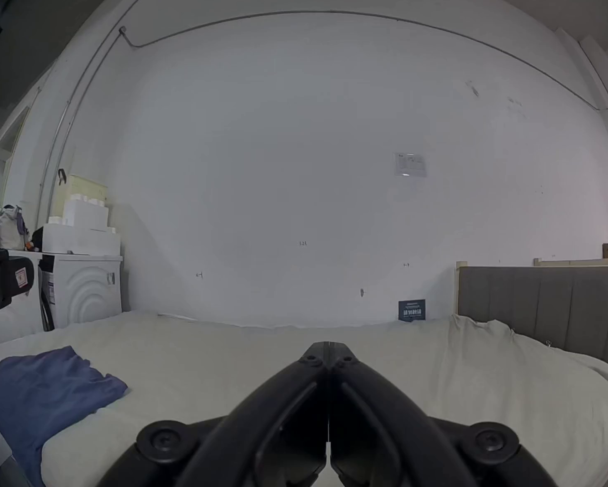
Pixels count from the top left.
### Camera-to-spot at [509, 157] range?
About 1.30 metres

### Please report the distance between the lens and the spot at [157, 211].
About 1.43 metres

### Is the spot at [482, 303] at a shallower depth than the spot at [203, 249]?
Yes

### From where the camera stands, is the spot at [328, 350] or the spot at [428, 195] closer?
The spot at [328, 350]

### Camera-to-spot at [195, 169] range?
About 1.43 metres

### Measure the spot at [195, 169] to the spot at [157, 211], straight line.
About 0.39 metres

